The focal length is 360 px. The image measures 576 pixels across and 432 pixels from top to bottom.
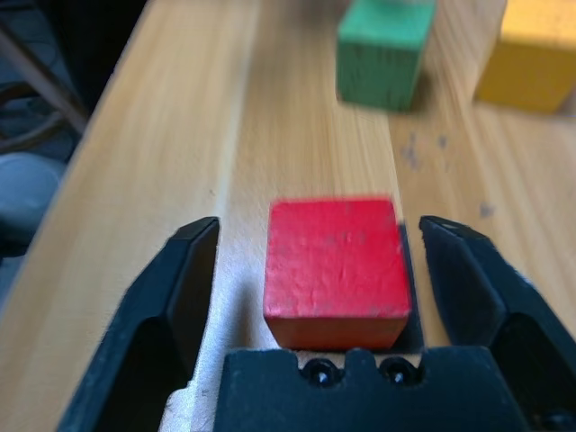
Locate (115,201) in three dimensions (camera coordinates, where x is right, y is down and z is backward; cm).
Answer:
(-8.2, -0.8, -17.2)

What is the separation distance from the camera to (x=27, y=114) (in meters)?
1.396

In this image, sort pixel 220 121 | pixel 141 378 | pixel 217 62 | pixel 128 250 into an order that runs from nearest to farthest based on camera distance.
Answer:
pixel 141 378
pixel 128 250
pixel 220 121
pixel 217 62

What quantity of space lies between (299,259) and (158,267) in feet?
0.129

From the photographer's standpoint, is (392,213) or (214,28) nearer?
(392,213)

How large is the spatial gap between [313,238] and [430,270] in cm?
4.1

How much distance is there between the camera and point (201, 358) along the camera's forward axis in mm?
127

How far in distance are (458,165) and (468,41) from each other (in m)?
0.107

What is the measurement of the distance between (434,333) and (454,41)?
0.189 metres

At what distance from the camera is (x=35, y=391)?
0.408 ft

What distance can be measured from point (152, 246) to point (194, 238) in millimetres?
65

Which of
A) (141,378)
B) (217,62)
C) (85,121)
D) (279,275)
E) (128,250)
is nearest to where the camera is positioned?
(141,378)

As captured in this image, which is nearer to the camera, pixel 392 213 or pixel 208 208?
pixel 392 213

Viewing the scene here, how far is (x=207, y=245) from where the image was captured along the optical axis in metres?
0.109

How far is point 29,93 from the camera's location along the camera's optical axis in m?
1.299

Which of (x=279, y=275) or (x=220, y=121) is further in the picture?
(x=220, y=121)

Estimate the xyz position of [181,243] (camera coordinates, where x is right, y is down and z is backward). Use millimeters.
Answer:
(-28, 7, -98)

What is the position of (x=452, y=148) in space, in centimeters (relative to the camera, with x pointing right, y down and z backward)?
(8.3, -3.3, -17.3)

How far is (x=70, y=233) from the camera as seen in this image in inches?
6.41

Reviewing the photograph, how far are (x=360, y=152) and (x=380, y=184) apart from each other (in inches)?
0.87

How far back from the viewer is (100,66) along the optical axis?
70.7cm

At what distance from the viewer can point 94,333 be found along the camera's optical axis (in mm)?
135

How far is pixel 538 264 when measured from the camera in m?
0.136
